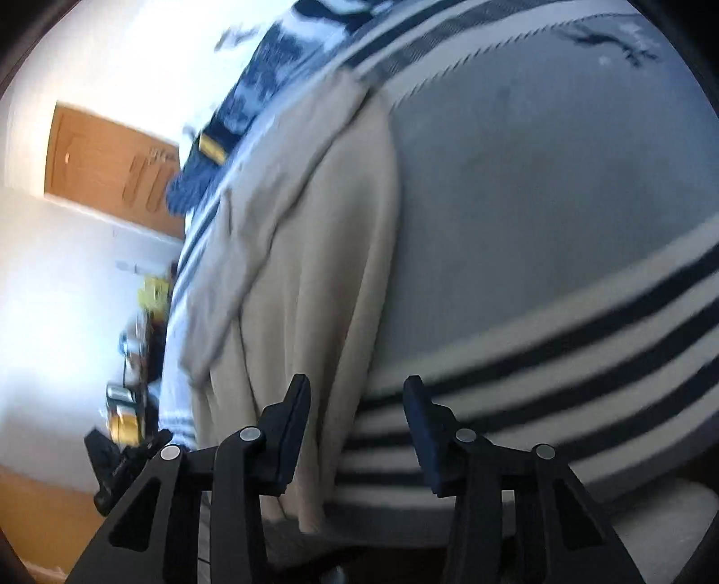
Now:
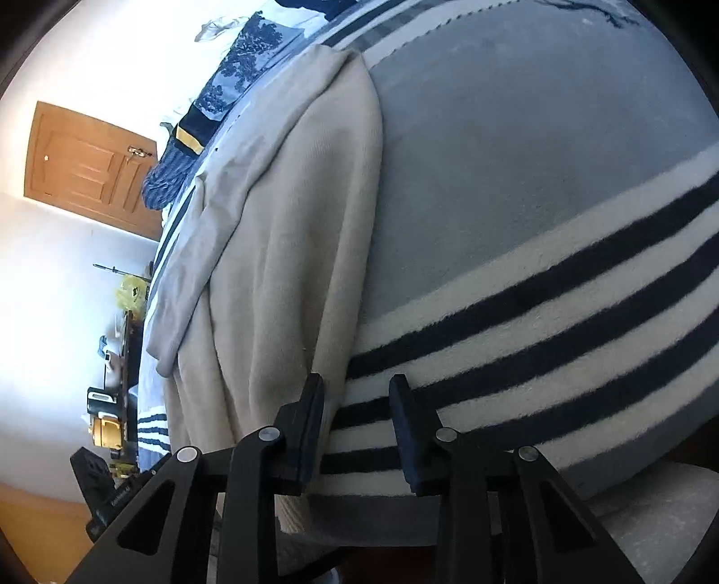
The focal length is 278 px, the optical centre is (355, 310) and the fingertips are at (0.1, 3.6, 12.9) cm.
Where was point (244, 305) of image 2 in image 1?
[275, 338]
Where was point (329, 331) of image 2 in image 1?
[344, 371]
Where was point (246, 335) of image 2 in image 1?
[280, 369]
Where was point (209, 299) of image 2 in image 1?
[240, 325]
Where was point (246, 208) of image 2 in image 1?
[275, 242]
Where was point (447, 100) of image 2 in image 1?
[463, 160]
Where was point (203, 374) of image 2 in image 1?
[237, 396]
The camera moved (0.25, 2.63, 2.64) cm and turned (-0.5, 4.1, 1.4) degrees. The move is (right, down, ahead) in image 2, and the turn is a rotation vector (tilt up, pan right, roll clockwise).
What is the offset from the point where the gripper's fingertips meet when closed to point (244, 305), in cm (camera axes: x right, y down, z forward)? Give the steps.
Match in image 1: (275, 338)
Lens distortion: small
With the camera's turn undone = (275, 338) rotated by (0.5, -4.1, -1.4) degrees = (254, 338)
Disparity in y = 338 - 305 = 33 px
Pixels from centre = 338 - 310 = 28 px
Depth = (focal length · move down - pixels from centre · move ahead) / disparity = (278 · 2.63 - 28 · 2.64) / 33 = (731.14 - 73.92) / 33 = 657.22 / 33 = 19.9 cm
Right of the camera ≈ -8.4 cm
Down from the camera ≈ -0.3 cm
Offset = (right, down, depth) - fingertips = (-8.4, -0.3, 19.9) - (0.1, 3.6, 12.9) = (-8.5, -3.9, 7.0) cm
Would closing now pinch that exact spot? no
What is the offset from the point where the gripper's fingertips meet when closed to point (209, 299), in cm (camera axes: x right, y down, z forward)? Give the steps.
Match in image 1: (240, 325)
Lens distortion: too large to triangulate
Depth ≈ 24.1 cm
Right of the camera ≈ -14.1 cm
Down from the camera ≈ -1.0 cm
Offset = (right, down, depth) - fingertips = (-14.1, -1.0, 24.1) - (0.1, 3.6, 12.9) = (-14.2, -4.6, 11.2) cm
Would closing now pinch that exact spot? no
